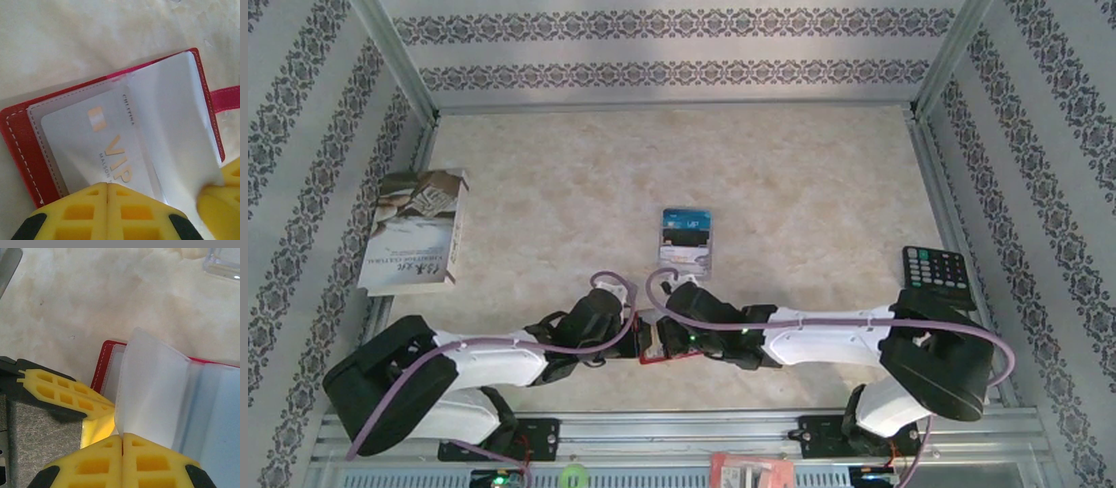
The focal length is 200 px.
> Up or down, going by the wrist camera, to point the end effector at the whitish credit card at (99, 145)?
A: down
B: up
B
